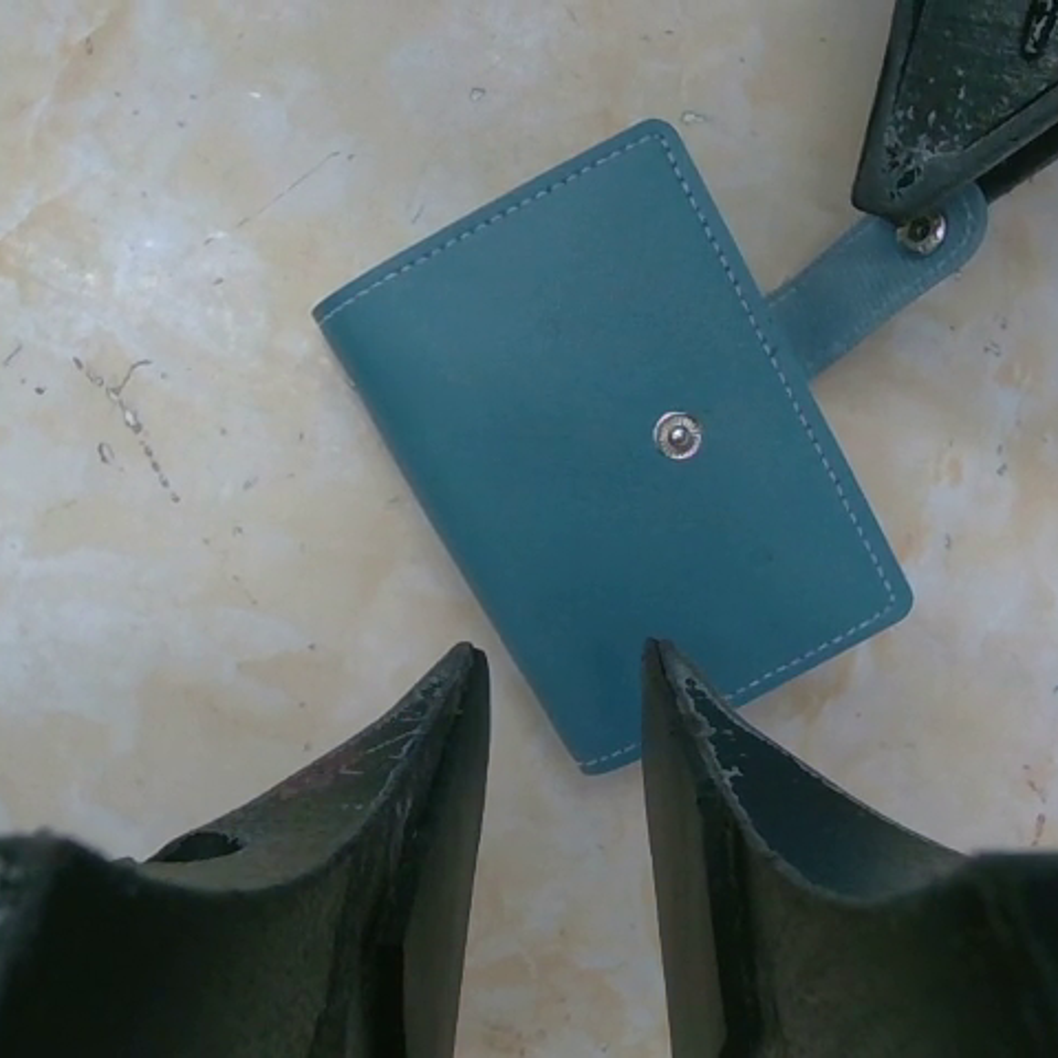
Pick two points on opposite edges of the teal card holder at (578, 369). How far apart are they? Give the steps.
Actual size ≈ 11.5 cm
Opposite edges: (447, 550), (963, 261)
Size in pixels = √((963 − 447)² + (550 − 261)²) = 591 px
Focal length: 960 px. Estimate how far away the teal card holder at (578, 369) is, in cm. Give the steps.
Depth = focal length × actual size ÷ size in pixels = 960 × 11.5 ÷ 591 = 18.7 cm
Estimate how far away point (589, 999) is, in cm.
20.8
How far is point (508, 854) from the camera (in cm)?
20.2
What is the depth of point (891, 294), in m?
0.191
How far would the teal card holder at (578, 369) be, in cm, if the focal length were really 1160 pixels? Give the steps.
Depth = focal length × actual size ÷ size in pixels = 1160 × 11.5 ÷ 591 = 22.6 cm
